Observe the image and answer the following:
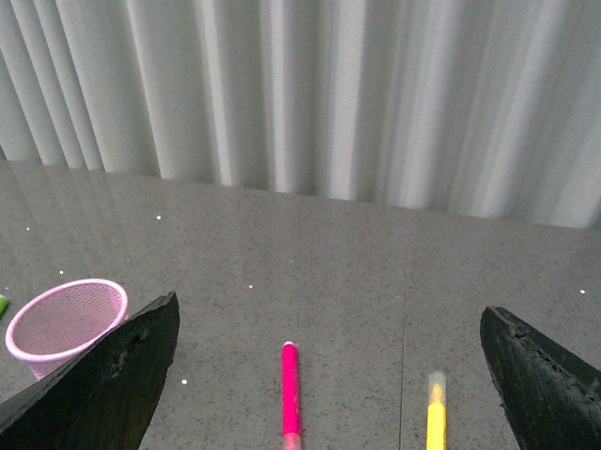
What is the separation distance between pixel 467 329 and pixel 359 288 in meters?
0.133

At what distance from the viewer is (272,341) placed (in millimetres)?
405

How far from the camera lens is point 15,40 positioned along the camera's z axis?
2.261 feet

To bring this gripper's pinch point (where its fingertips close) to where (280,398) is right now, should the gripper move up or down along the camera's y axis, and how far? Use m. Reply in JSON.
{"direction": "down", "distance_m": 0.135}

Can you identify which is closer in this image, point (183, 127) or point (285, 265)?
point (285, 265)

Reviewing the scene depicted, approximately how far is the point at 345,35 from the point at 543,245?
17.45 inches

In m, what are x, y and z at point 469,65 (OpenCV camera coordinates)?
(0.255, -0.250, 0.562)

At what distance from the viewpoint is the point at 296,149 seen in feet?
2.239

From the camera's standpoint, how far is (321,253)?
1.782 feet

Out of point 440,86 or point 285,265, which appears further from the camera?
point 440,86

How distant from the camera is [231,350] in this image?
1.296 feet

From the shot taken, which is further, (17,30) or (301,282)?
(17,30)

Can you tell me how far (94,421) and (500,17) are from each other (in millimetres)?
652

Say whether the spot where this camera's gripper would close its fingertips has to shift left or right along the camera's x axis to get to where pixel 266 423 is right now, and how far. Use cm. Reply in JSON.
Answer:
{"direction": "left", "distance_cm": 3.8}

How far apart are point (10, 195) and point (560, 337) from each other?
0.903 m

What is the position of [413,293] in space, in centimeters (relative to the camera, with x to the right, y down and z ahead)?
(14.3, 8.1, 47.1)

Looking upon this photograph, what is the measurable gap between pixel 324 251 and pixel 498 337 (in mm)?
456

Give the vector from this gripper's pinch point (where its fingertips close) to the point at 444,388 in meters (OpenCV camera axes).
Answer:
(0.127, 0.127, 0.247)

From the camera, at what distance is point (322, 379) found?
1.195ft

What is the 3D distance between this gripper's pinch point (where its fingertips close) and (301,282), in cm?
39.2

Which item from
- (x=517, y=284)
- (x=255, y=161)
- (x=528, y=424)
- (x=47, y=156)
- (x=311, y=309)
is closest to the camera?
(x=528, y=424)

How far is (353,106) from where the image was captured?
1.995 ft

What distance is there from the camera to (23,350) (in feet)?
0.966

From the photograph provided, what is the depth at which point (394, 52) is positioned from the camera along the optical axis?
22.89 inches

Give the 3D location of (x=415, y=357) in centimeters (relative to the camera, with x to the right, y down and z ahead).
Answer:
(12.0, 13.3, 38.7)

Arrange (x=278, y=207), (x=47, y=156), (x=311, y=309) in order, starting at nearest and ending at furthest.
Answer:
(x=311, y=309) → (x=278, y=207) → (x=47, y=156)

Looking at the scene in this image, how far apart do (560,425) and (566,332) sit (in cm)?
43.5
